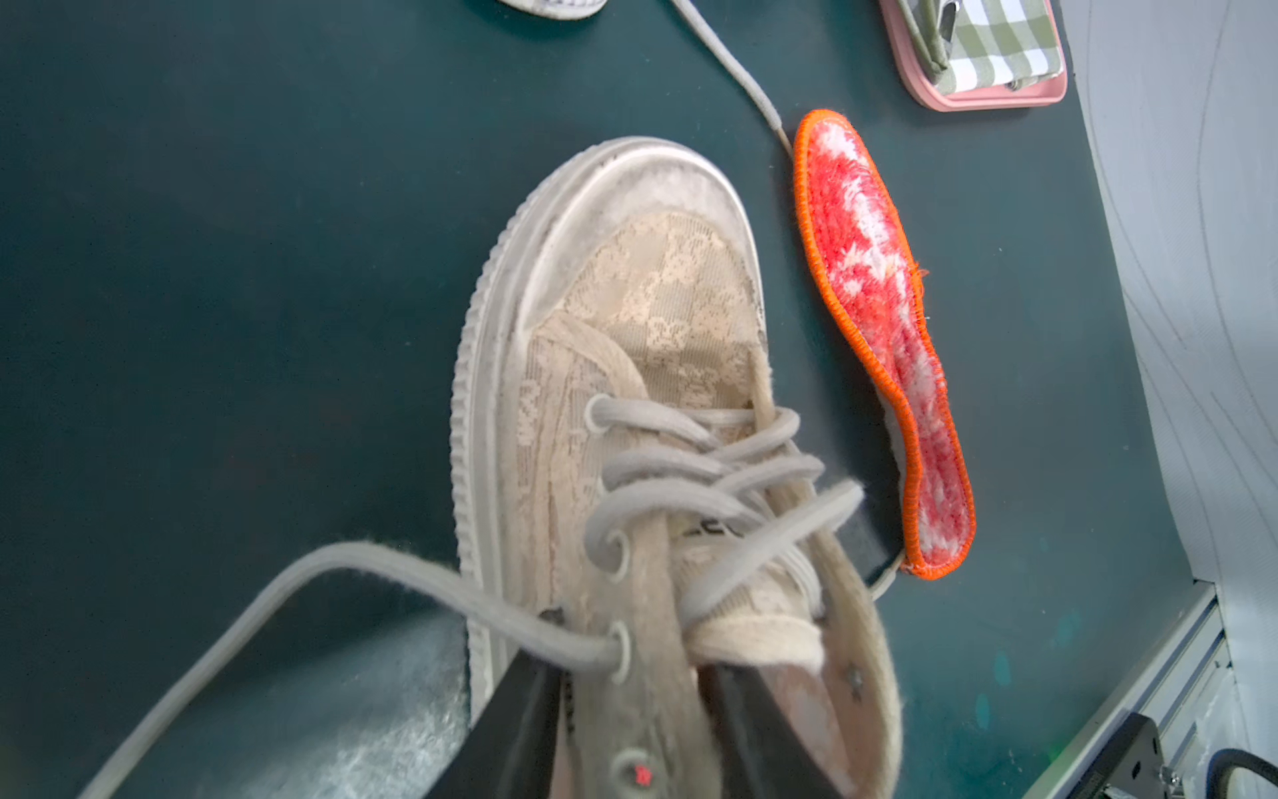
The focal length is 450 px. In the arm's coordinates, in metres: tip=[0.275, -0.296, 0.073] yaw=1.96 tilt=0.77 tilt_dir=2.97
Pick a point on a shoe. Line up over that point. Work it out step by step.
Shoe: pixel (641, 509)
Going straight down, the gripper lands at: (551, 580)
Offset right in the image: about -0.007 m (measured in the arm's xy plane; from this camera angle, the point appears right of the landing spot)
Offset up in the image: about 0.028 m
Image right, in the arm's axes = (cos(yaw), sin(yaw)) = (cos(1.96), sin(1.96)) = (-0.379, 0.925)
Image up, in the arm's axes = (-sin(yaw), cos(yaw)) = (-0.925, -0.379)
Move = offset right * image right + offset up * image up = -0.007 * (-0.379, 0.925) + 0.028 * (-0.925, -0.379) = (-0.023, -0.017) m
Goal = tip + move = (0.275, -0.296) + (-0.023, -0.017) = (0.252, -0.313) m
Length of the move = sqrt((-0.023)^2 + (-0.017)^2) = 0.029 m
Already lined up (within 0.02 m)? 0.029 >= 0.02, so no
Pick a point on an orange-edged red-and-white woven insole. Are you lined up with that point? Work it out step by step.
Orange-edged red-and-white woven insole: pixel (862, 264)
Going straight down, the gripper lands at: (551, 580)
Offset right in the image: about 0.152 m
Offset up in the image: about 0.128 m
Image right, in the arm's axes = (cos(yaw), sin(yaw)) = (cos(1.96), sin(1.96)) = (-0.379, 0.925)
Image up, in the arm's axes = (-sin(yaw), cos(yaw)) = (-0.925, -0.379)
Move = offset right * image right + offset up * image up = 0.152 * (-0.379, 0.925) + 0.128 * (-0.925, -0.379) = (-0.176, 0.092) m
Goal = tip + move = (0.275, -0.296) + (-0.176, 0.092) = (0.099, -0.204) m
Length of the move = sqrt((-0.176)^2 + 0.092^2) = 0.199 m
Lined up (within 0.02 m)? 0.199 >= 0.02, so no
